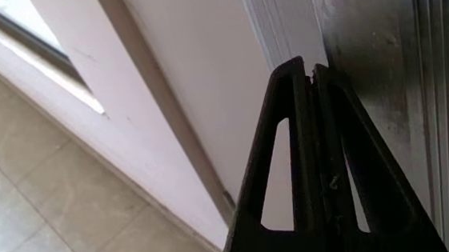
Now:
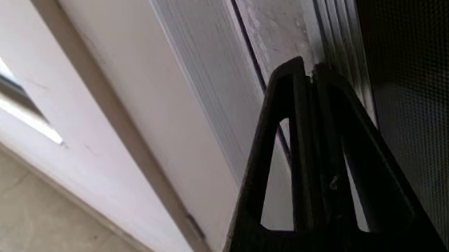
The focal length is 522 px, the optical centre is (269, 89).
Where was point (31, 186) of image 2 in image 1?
[72, 154]
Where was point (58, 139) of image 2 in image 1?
[100, 109]
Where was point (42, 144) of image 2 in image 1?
[85, 113]
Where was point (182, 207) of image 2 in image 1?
[219, 184]
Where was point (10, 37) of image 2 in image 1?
[58, 6]
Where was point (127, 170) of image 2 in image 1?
[167, 143]
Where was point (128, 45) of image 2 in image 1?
[175, 18]
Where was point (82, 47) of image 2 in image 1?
[129, 19]
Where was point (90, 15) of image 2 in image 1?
out of view
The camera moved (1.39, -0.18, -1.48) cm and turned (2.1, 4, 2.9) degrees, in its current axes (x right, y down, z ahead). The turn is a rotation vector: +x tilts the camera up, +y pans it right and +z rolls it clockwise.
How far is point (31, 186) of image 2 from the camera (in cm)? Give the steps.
In image 1: (72, 154)
Lens distortion: small
Corrected for the turn = (72, 154) rotated by (-2.1, -4, -2.9) degrees = (32, 187)
Disparity in x = 32 − 31 = 1 px, too small to triangulate
Estimated depth ≈ 200.1 cm
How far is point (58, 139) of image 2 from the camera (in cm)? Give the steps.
In image 1: (100, 109)
Lens distortion: small
Corrected for the turn = (100, 109) rotated by (-2.1, -4, -2.9) degrees = (60, 139)
Disparity in x = 60 − 58 = 2 px, too small to triangulate
Estimated depth ≈ 136.0 cm
